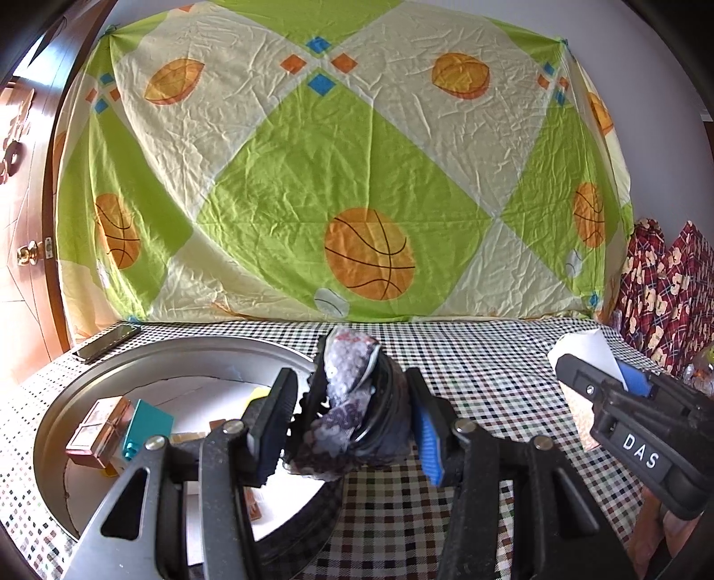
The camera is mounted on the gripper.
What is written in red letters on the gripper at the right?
The letters on it are white, not red, and they read DAS.
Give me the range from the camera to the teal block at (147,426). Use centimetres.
Approx. 13.8 cm.
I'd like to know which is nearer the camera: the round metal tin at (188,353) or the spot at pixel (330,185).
The round metal tin at (188,353).
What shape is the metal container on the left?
It is round, with a wide circular rim.
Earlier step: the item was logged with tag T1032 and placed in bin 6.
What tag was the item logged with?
T1032
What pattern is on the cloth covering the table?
A small check pattern
